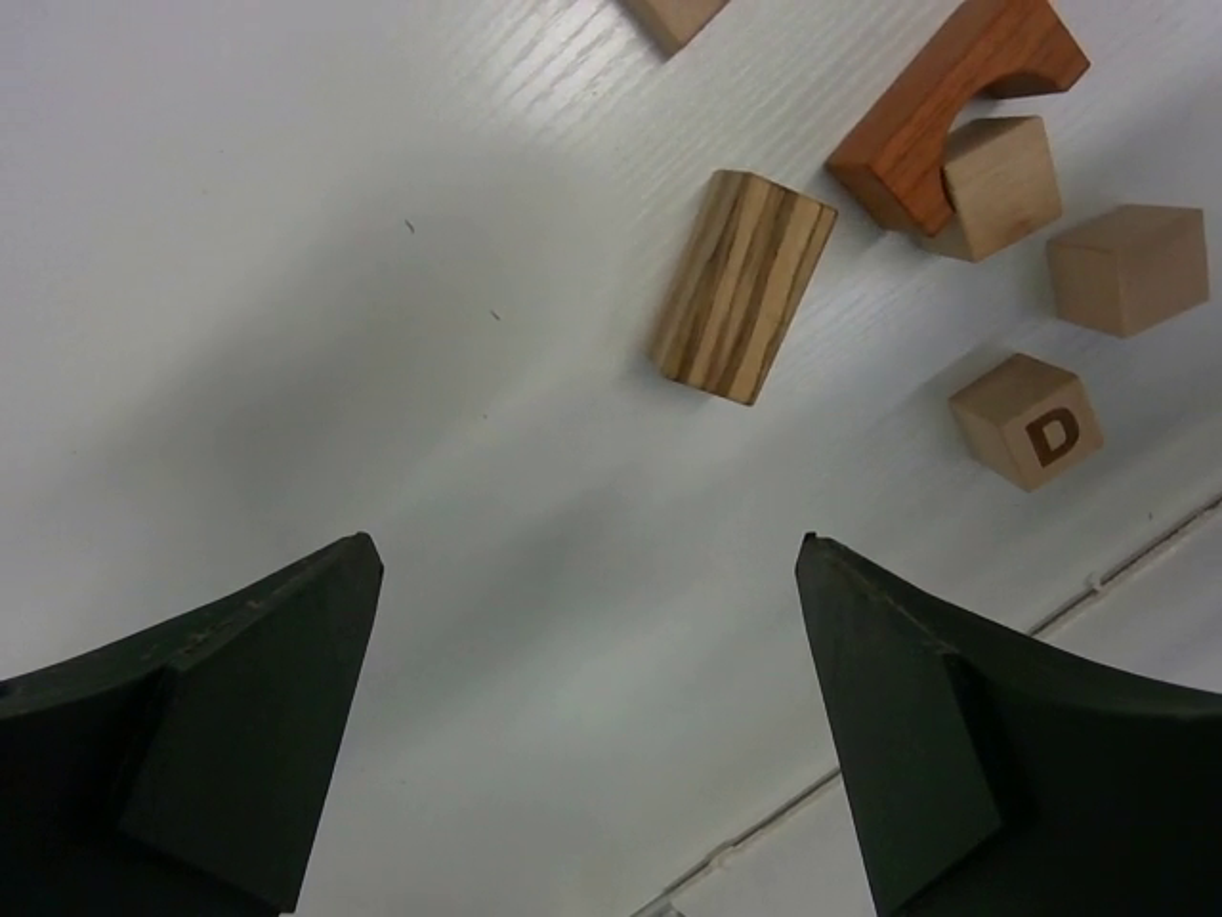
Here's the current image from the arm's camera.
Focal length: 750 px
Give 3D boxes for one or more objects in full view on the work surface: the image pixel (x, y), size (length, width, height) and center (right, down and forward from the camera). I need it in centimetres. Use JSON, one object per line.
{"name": "wooden cube", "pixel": [757, 245], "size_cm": [5.8, 3.2, 2.9], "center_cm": [3.5, -5.1, 22.0]}
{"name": "wooden cube", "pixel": [1125, 272], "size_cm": [3.2, 3.2, 3.0], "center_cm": [16.1, -6.1, 23.4]}
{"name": "wooden cube", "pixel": [1030, 421], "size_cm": [3.4, 3.2, 2.9], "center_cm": [13.7, -1.3, 25.0]}

